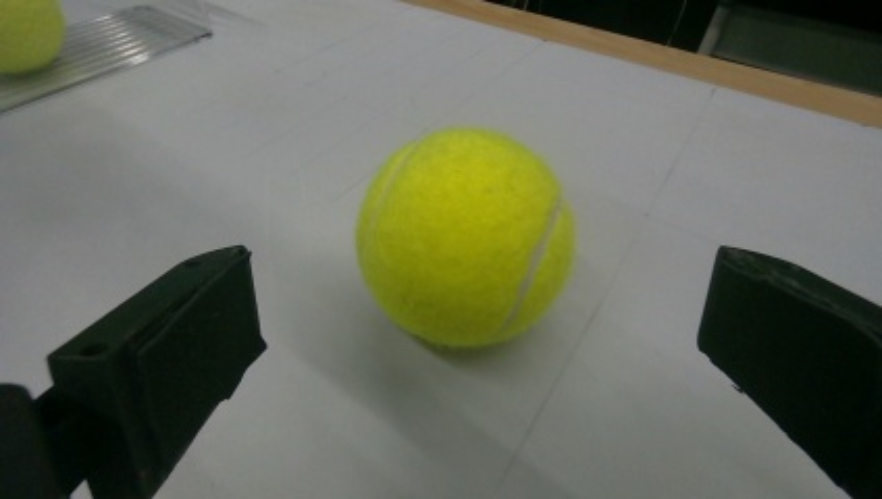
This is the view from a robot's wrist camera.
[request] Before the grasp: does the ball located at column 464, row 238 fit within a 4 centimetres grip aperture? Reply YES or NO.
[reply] NO.
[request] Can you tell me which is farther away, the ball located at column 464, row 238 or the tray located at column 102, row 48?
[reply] The more distant is the tray.
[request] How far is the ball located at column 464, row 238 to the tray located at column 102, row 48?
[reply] Best guess: 329 millimetres.
